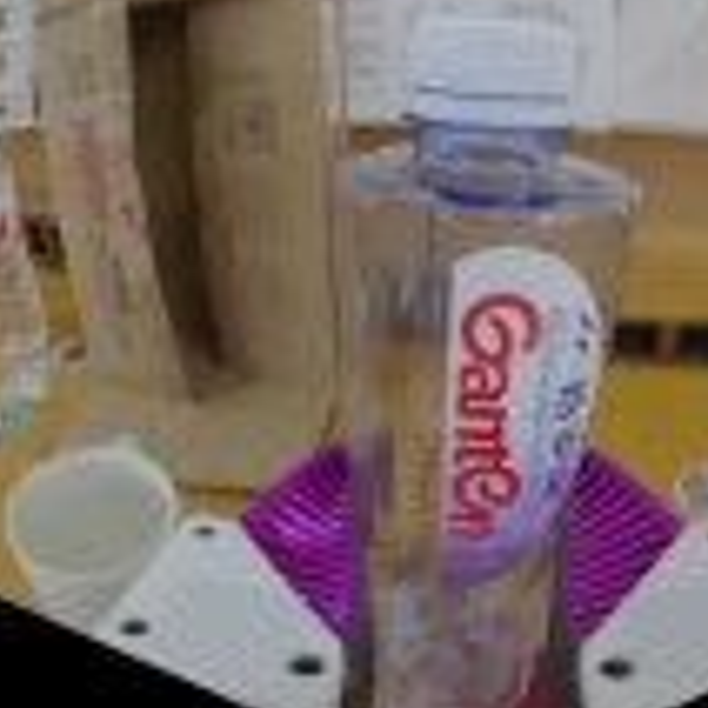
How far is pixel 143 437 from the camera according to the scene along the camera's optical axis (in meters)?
0.41

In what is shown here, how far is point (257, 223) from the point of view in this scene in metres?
0.40

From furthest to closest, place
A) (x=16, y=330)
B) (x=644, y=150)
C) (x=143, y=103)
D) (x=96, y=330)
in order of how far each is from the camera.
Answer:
(x=16, y=330) → (x=96, y=330) → (x=644, y=150) → (x=143, y=103)

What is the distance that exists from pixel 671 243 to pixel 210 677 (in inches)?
18.96

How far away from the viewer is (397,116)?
0.46 meters

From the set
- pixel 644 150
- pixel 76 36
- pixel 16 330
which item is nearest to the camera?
pixel 76 36

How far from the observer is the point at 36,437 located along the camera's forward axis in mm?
414

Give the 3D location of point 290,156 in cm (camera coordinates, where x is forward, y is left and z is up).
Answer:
(35.9, 4.3, 12.4)

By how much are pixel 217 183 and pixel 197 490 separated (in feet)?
0.69

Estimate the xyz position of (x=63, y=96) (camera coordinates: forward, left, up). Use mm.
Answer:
(347, 214, 163)

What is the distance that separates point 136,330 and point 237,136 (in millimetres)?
165

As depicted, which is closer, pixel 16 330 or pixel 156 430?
pixel 156 430

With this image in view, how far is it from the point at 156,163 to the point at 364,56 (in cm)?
19.9

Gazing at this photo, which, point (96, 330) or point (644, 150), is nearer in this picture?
point (644, 150)

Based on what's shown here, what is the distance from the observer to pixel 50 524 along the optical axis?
0.762 ft

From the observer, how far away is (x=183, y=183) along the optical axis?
41.0 cm

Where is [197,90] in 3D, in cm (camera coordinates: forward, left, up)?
(36.9, 11.6, 17.5)

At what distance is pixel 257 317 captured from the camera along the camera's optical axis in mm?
438

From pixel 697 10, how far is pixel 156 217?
43.2cm

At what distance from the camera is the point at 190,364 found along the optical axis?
18.66 inches

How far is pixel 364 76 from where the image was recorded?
454 millimetres

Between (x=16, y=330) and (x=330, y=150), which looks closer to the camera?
(x=330, y=150)

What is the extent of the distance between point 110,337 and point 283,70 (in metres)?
0.25
